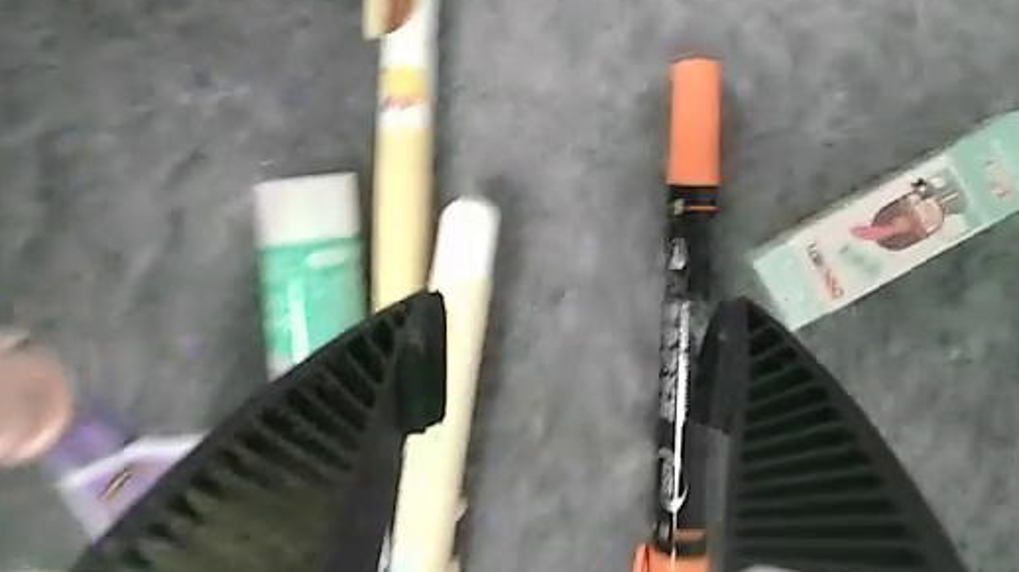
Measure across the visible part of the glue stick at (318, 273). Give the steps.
True span ≈ 2.1 cm
Edges: (258, 278), (362, 270)
Span in the image = sqrt((362 - 258)^2 + (278 - 270)^2) = 104 px
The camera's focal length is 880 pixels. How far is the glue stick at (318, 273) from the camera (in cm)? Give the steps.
Depth = focal length * true span / span in the image = 880 * 2.1 / 104 = 17.8 cm
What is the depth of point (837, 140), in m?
0.19
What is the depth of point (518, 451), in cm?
19.2
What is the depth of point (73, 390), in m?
0.20
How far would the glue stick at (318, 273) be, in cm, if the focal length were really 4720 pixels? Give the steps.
Depth = focal length * true span / span in the image = 4720 * 2.1 / 104 = 95.3 cm
